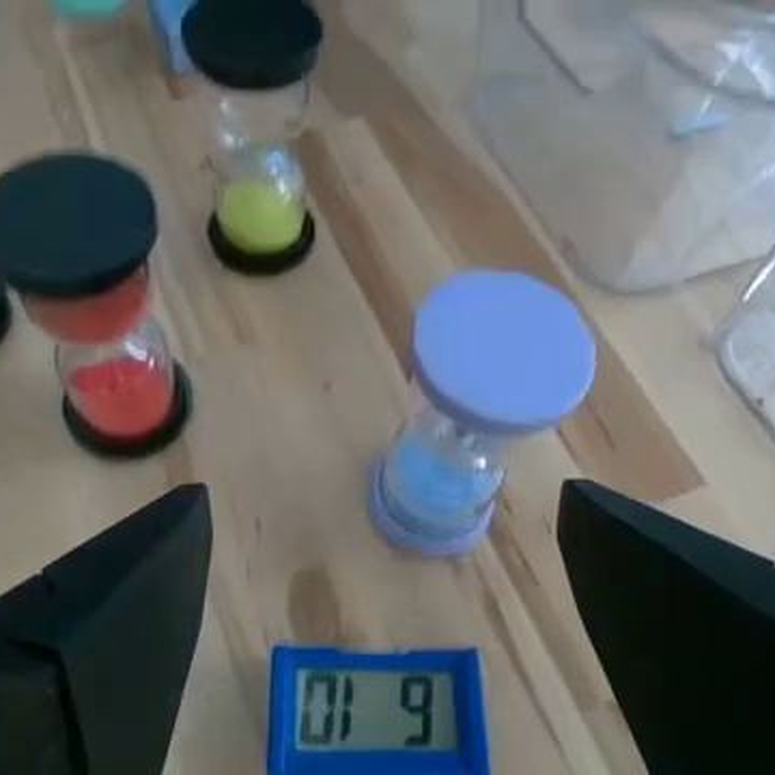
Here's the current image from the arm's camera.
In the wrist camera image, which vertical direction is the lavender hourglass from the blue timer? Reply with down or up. up
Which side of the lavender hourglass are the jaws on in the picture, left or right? left
